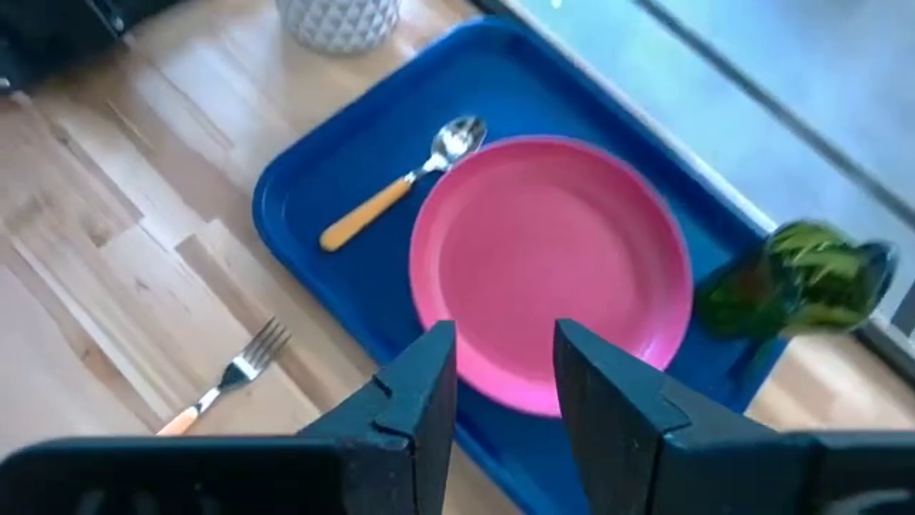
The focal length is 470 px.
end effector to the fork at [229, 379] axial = 22.0 centimetres
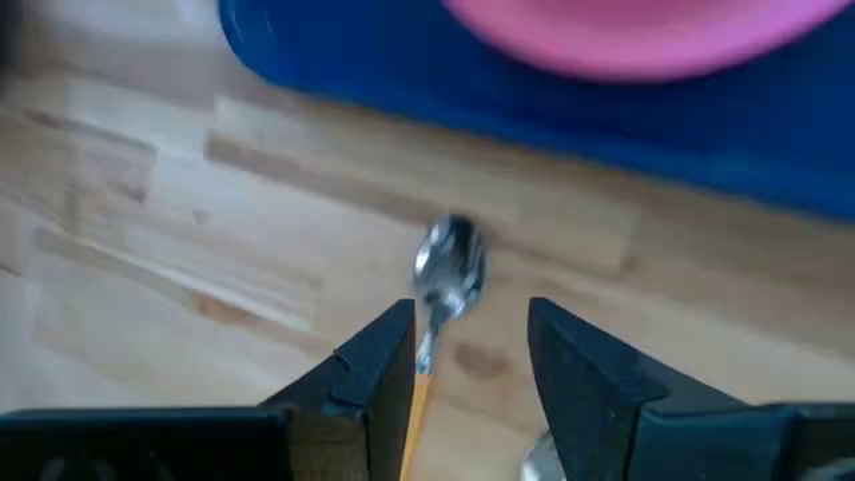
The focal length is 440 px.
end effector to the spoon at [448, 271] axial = 13.3 centimetres
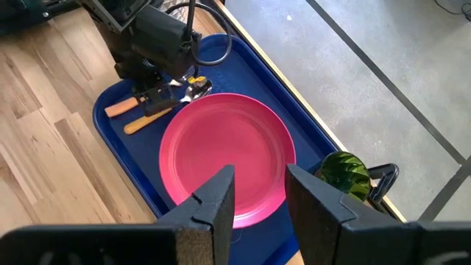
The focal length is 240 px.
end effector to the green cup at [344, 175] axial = 28.1 centimetres
